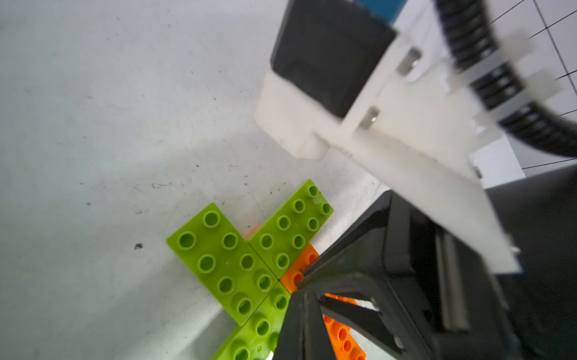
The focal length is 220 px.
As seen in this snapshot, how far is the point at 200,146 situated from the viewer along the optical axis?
0.496 feet

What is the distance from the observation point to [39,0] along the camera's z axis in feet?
0.420

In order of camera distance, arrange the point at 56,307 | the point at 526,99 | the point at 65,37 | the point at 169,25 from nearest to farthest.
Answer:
the point at 526,99 < the point at 56,307 < the point at 65,37 < the point at 169,25

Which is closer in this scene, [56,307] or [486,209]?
[486,209]

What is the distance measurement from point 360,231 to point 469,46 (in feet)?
0.287

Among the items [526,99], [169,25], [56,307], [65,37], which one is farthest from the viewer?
[169,25]

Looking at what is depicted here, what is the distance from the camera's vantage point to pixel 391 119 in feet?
0.209

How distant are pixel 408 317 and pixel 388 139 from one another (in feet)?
0.193

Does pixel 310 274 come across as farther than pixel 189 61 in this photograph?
No

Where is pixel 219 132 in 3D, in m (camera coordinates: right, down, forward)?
(-0.050, -0.033, 0.159)

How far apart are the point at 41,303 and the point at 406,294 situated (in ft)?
0.524

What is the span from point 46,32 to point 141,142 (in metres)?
0.075

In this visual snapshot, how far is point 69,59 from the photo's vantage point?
0.423 ft

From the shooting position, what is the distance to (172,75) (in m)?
0.152

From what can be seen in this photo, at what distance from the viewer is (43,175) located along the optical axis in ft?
0.376

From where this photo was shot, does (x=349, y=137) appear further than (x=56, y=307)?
No

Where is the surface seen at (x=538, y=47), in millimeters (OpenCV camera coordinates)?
(461, -230, 384)

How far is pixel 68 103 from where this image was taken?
0.410ft

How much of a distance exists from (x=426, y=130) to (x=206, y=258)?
115 mm

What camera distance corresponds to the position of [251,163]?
6.48 inches

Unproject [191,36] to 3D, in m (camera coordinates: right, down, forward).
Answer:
(-0.073, -0.102, 0.164)

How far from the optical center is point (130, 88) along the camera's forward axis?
0.458 ft
